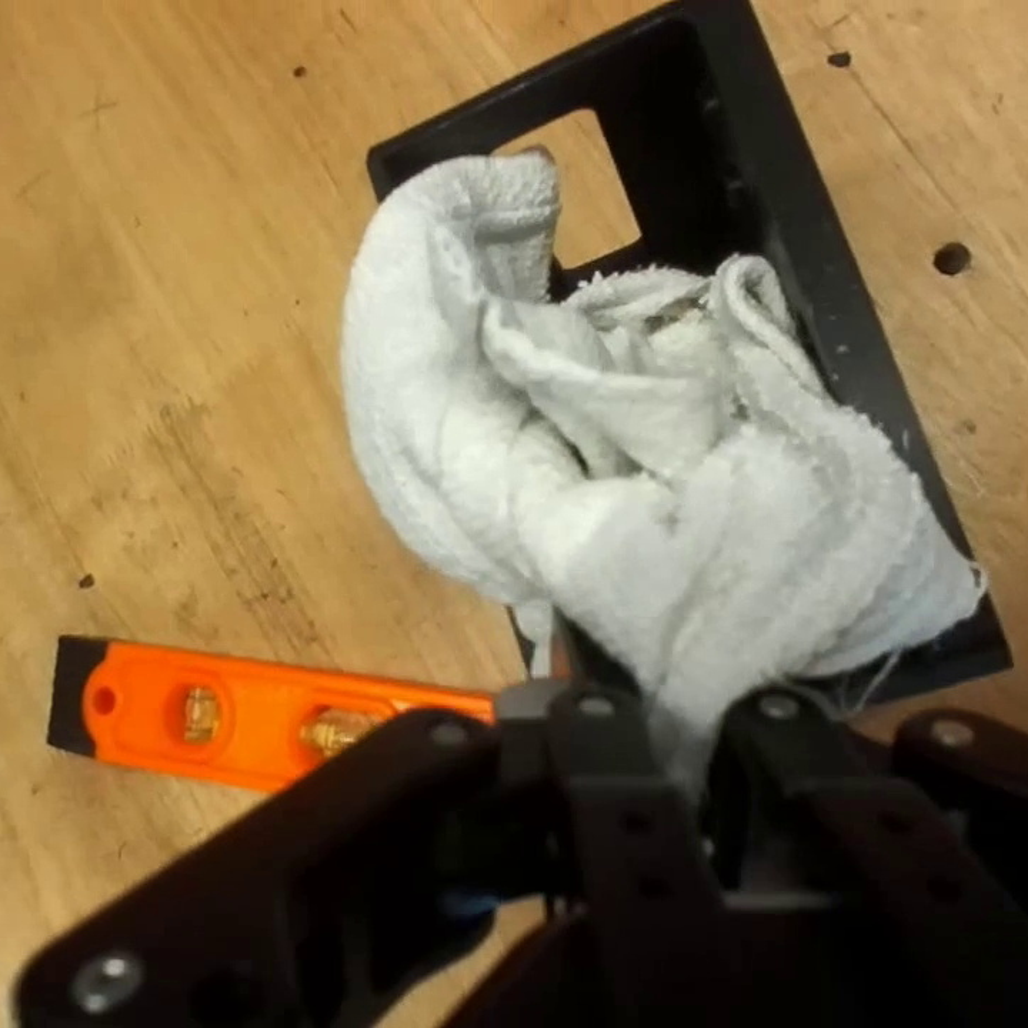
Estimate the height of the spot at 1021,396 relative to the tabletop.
roughly 0.000 metres

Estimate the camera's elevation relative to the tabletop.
roughly 0.325 metres

